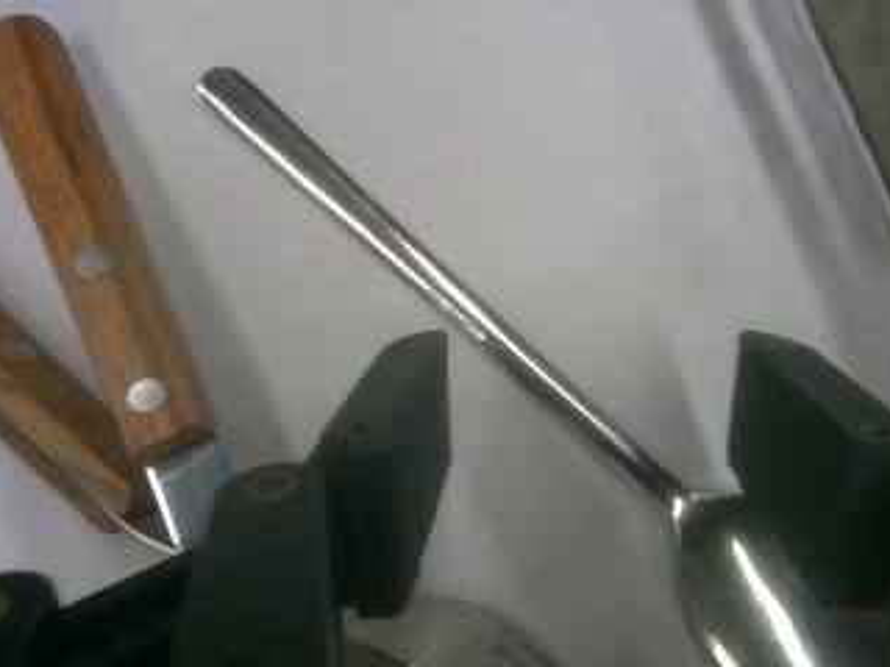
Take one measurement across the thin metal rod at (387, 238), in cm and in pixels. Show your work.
True size ≈ 13.4 cm
Opposite edges: (210, 73), (673, 507)
Size in pixels = √((673 − 210)² + (507 − 73)²) = 635 px
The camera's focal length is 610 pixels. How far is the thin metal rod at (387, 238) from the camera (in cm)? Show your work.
Distance = focal length × true size / size in pixels = 610 × 13.4 / 635 = 12.9 cm
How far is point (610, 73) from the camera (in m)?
0.14
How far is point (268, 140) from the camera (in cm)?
13.0
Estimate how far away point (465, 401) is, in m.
0.12
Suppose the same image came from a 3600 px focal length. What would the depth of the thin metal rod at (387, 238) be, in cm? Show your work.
Distance = focal length × true size / size in pixels = 3600 × 13.4 / 635 = 76.0 cm
